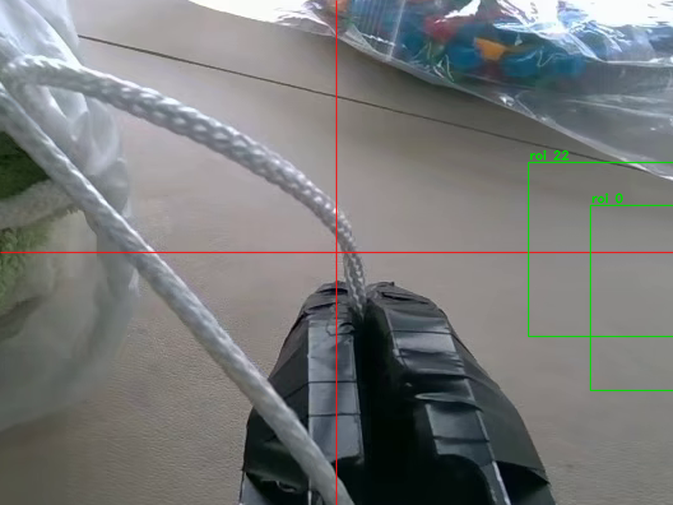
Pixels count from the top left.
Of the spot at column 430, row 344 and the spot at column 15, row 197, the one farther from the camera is the spot at column 15, row 197.
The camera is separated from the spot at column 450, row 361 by 2.6 in.
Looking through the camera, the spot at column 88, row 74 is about 2.3 in away.
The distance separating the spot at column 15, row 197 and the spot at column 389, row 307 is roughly 2.8 in.
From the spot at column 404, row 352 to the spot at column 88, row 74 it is 2.1 in.
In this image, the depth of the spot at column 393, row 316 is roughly 2.9 in.
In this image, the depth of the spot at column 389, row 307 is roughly 3.0 in.
